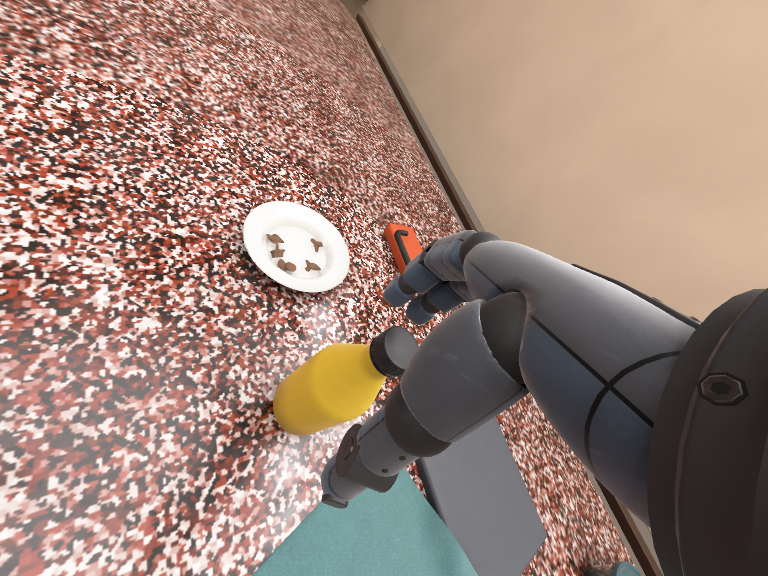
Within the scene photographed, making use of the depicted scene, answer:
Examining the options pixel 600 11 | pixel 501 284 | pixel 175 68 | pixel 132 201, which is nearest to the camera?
pixel 501 284

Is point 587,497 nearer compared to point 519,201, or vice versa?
point 587,497

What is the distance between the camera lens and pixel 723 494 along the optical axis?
3.0 cm

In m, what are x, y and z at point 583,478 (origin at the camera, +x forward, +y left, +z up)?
(0.546, -0.380, -0.363)

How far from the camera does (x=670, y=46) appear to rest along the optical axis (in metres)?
0.61

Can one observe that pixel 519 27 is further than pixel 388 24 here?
No

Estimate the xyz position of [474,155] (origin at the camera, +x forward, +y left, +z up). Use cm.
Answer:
(96.4, -30.4, 44.5)

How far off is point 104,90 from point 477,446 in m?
0.68

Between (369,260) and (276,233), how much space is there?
0.16 meters

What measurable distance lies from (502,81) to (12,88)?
1051mm

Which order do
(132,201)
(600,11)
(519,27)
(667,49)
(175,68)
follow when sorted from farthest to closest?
(519,27) → (600,11) → (667,49) → (175,68) → (132,201)

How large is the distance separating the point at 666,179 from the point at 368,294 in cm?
69.5

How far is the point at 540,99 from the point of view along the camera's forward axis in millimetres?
806

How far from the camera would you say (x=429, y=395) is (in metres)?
0.08

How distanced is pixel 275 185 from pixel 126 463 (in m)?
0.38

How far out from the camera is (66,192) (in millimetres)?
283

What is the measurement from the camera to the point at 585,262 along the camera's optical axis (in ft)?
2.39

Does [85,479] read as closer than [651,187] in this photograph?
Yes

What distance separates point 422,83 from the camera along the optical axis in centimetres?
113.7

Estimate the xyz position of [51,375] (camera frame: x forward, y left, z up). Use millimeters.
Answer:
(218, 253, -67)

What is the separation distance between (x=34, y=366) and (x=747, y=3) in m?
1.15

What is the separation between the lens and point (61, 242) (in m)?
0.26

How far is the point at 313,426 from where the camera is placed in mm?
255
